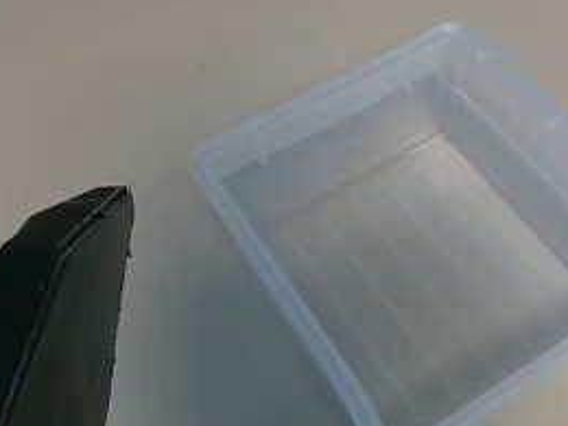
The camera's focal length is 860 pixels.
Question: How much deeper does pixel (505, 328) sit in the image than pixel (73, 322)?
Answer: Approximately 16.0 centimetres

Question: What's the distance between the box at (427, 234) and pixel (99, 164)?
Answer: Approximately 11.8 centimetres

Question: From where the camera is, is pixel (317, 396) the more distant one compared to pixel (99, 164)?
Answer: No

Question: What's the depth of the box at (427, 234) in this frame?
Answer: Approximately 28.1 centimetres

Question: Length of the straight line joining pixel (398, 243) and pixel (368, 208)?
Answer: Approximately 1.7 centimetres

Question: please estimate depth for pixel (344, 234)
Answer: Approximately 28.2 centimetres

Question: Pixel (398, 243) is how far from the camera?
Answer: Approximately 28.0 centimetres

Question: please estimate depth for pixel (368, 208)
Answer: Approximately 28.8 centimetres

